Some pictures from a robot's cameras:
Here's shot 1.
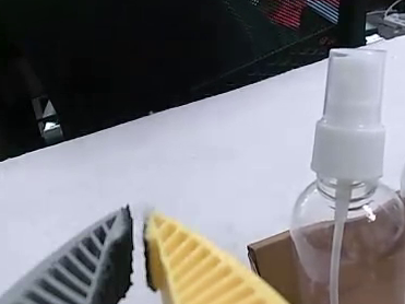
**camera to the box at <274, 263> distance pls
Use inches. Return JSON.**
{"value_in": 9.5}

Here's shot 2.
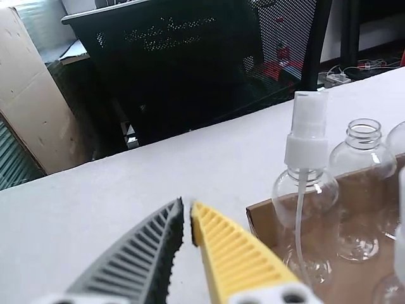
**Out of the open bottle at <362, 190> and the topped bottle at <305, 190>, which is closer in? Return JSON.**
{"value": "topped bottle"}

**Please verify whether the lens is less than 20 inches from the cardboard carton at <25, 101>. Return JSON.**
{"value": false}

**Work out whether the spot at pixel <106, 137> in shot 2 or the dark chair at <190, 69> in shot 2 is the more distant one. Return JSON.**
{"value": "spot at pixel <106, 137> in shot 2"}

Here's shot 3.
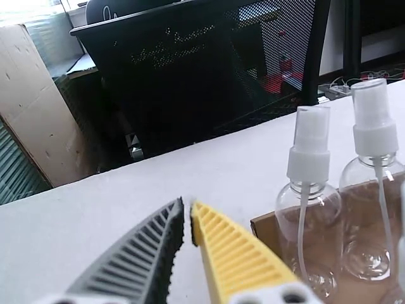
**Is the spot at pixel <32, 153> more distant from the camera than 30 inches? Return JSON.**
{"value": true}

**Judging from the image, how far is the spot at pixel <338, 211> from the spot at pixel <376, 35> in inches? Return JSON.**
{"value_in": 90.4}

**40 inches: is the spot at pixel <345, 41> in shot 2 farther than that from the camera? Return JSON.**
{"value": true}

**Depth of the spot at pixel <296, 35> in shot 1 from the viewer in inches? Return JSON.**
{"value_in": 27.0}

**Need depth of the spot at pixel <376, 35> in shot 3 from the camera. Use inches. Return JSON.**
{"value_in": 78.5}

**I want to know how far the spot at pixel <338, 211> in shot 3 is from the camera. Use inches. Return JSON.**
{"value_in": 7.2}

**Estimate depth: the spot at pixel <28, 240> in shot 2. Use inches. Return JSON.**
{"value_in": 13.8}

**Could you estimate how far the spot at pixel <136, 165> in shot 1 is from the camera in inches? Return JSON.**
{"value_in": 16.2}

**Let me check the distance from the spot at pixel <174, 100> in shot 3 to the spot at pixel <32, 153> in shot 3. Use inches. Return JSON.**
{"value_in": 27.0}

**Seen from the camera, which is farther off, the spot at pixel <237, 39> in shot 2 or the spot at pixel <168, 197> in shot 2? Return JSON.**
{"value": "spot at pixel <237, 39> in shot 2"}

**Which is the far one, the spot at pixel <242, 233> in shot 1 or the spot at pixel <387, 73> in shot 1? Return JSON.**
{"value": "spot at pixel <387, 73> in shot 1"}

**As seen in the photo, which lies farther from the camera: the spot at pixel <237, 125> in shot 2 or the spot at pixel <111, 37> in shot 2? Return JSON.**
{"value": "spot at pixel <111, 37> in shot 2"}

